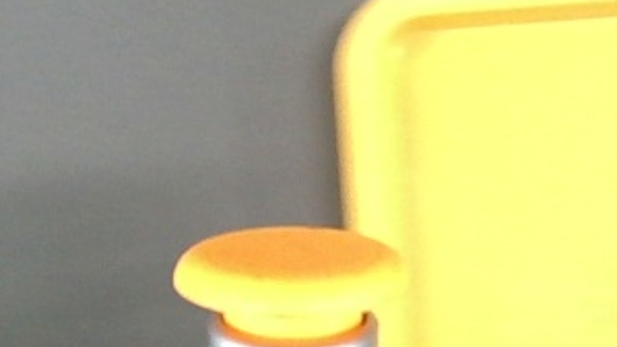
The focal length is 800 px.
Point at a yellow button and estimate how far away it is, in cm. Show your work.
Pixel: (287, 286)
Edges: (174, 286), (399, 286)
Size in pixels = 399 - 174 = 225 px
Actual size ~ 3.7 cm
Distance = focal length * actual size / size in pixels = 800 * 3.7 / 225 = 13.2 cm
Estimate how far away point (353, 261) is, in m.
0.136
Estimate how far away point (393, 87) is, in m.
0.380
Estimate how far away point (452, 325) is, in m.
0.430
